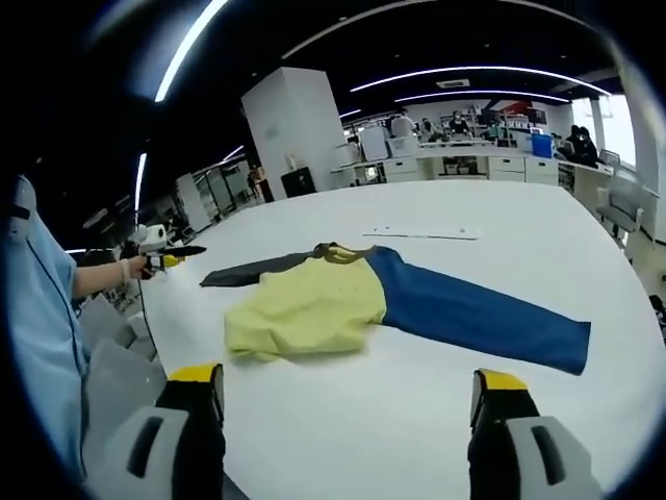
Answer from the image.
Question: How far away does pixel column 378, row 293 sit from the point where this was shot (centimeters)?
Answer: 35.3cm.

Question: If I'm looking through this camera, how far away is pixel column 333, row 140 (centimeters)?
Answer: Somewhere near 288.9cm.

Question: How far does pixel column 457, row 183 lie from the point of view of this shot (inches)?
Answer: About 32.7in.

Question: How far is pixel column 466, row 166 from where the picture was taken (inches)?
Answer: I'd say 147.3in.

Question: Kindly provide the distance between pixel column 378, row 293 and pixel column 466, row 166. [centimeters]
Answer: Close to 473.2cm.

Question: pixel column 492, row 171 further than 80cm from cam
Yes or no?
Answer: yes

